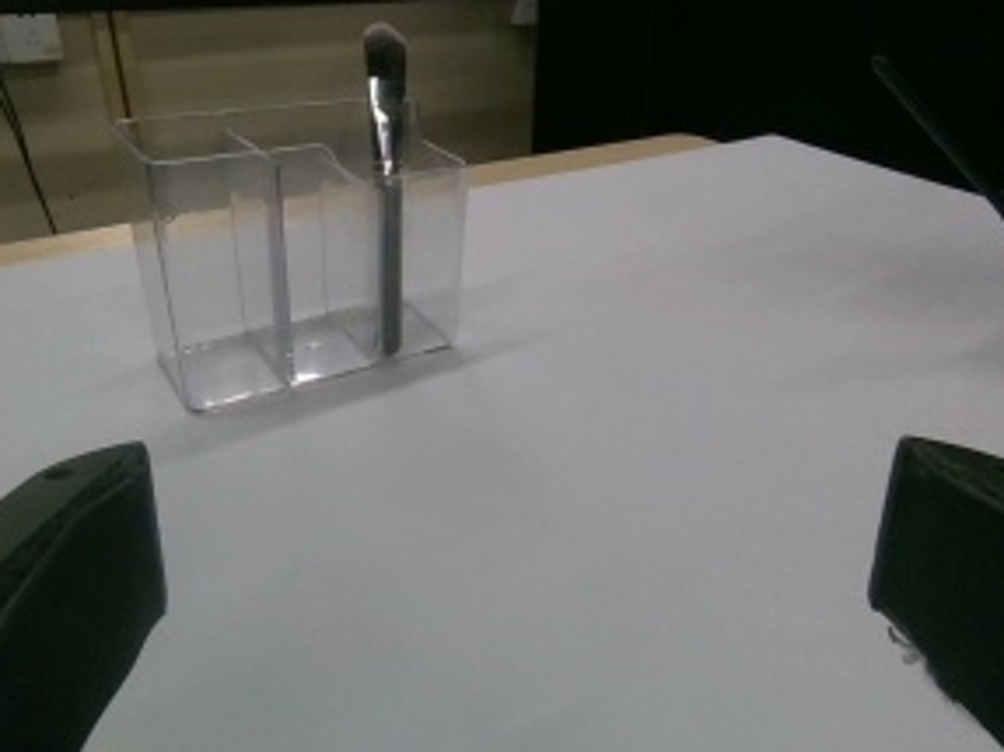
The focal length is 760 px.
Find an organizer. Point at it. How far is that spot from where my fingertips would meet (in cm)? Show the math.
Where the fingertips would meet: at (506, 469), depth ≈ 11.4 cm
Organizer: at (257, 232), depth ≈ 27.5 cm
Ahead = object depth − fingertip depth = 27.5 − 11.4 = 16.1 cm
Right of the fingertips ≈ -7.7 cm
Down from the fingertips ≈ -7.5 cm
Total distance = √(ahead² + right² + down²) = √(16.1² + (-7.7)² + (-7.5)²) = 19.4 cm
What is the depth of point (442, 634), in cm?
22.0
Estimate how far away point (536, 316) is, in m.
0.387
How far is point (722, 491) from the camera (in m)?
0.279
